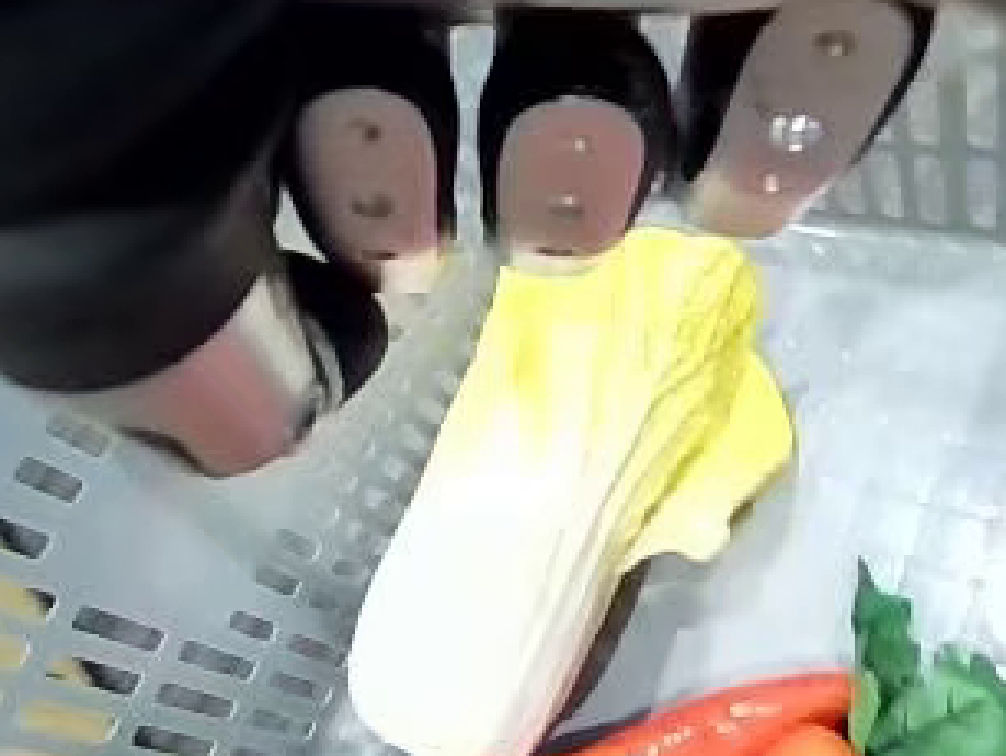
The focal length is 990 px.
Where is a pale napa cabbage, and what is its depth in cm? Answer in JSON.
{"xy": [616, 422], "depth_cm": 28.9}
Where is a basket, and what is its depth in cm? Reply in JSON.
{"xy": [60, 636], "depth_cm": 26.6}
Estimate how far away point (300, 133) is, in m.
0.086
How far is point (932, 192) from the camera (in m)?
0.295
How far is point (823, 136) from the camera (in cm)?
9.3
